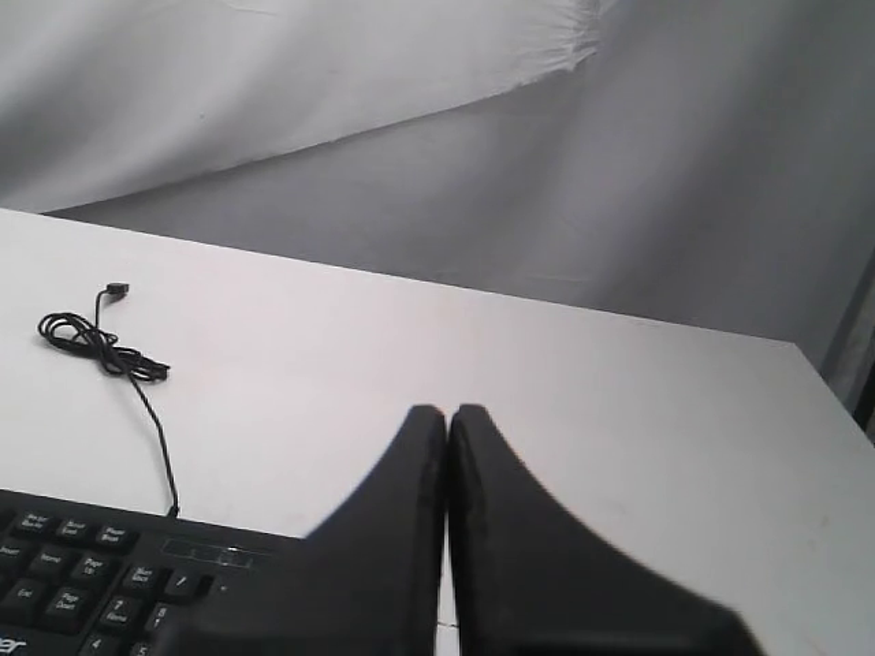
The three-part move needed to put the fingertips on the keyboard near (x=96, y=577) is 15.2 centimetres to the left, 15.0 centimetres down and 14.3 centimetres forward.
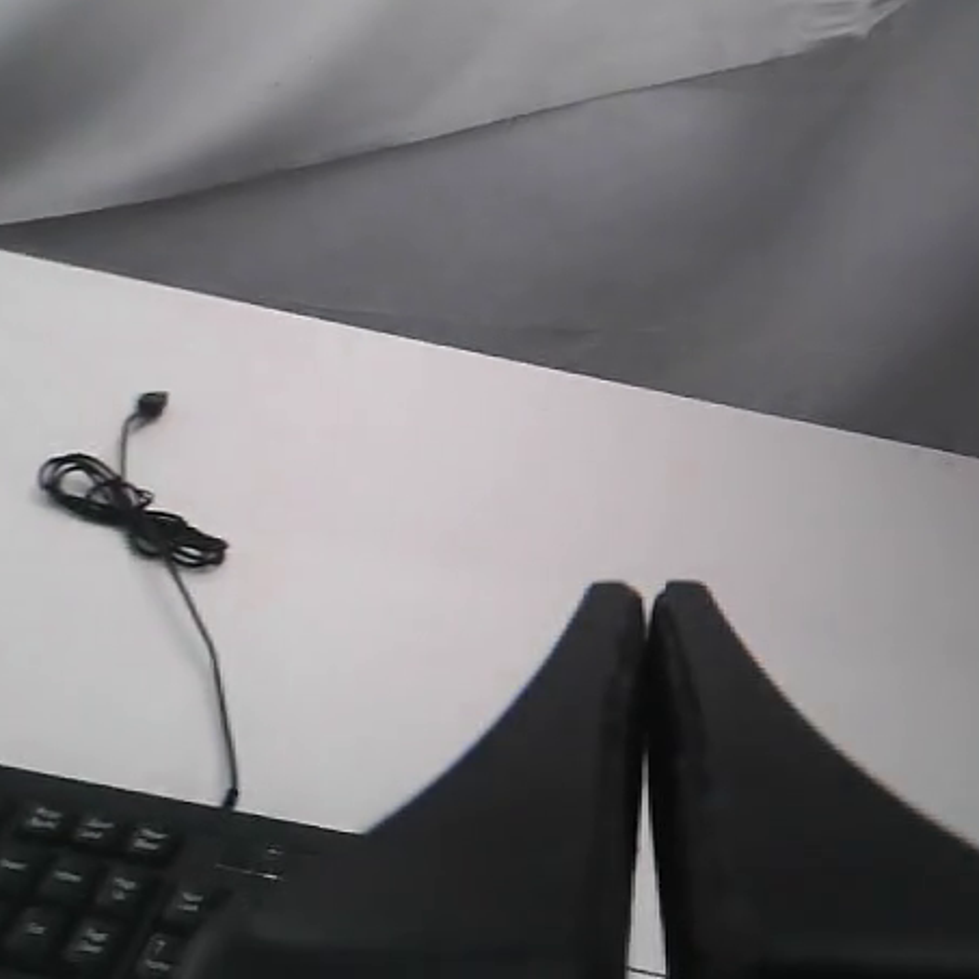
The three-part move needed to put the fingertips on the keyboard near (x=72, y=880) is 18.9 centimetres to the left, 20.2 centimetres down and 18.8 centimetres forward.
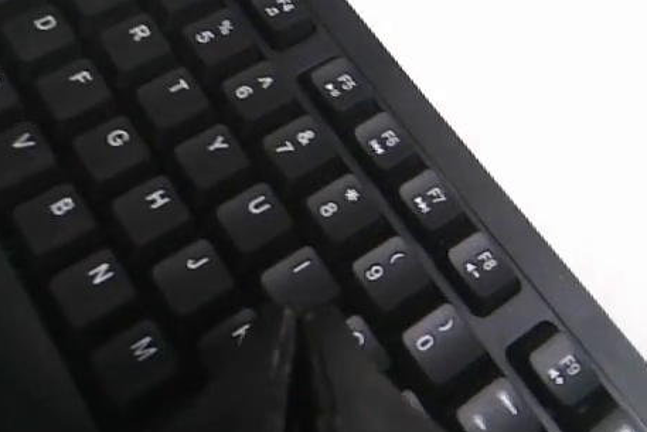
The three-part move needed to put the fingertips on the keyboard near (x=125, y=129) is 4.0 centimetres to the left, 3.0 centimetres up and 6.2 centimetres forward.
